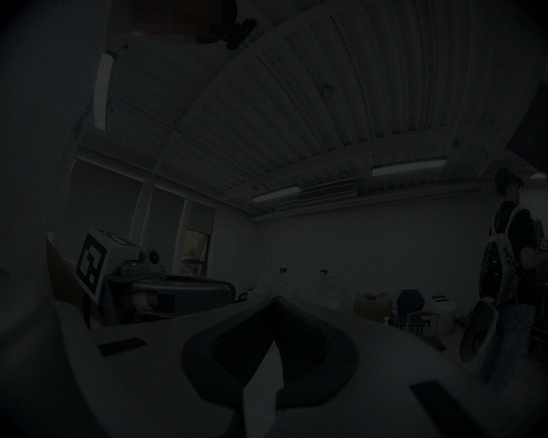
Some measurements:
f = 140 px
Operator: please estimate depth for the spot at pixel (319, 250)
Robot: 3.31m
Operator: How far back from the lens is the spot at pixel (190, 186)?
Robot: 2.93m
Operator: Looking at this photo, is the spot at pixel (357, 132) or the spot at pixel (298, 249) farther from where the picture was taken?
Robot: The spot at pixel (298, 249)
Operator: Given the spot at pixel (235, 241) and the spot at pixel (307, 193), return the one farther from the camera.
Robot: The spot at pixel (235, 241)
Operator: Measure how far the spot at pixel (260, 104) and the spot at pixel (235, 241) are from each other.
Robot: 3.33m
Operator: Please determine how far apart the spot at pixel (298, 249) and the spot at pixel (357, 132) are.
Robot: 2.87m
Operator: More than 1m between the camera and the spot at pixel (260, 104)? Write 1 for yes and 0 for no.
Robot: 1
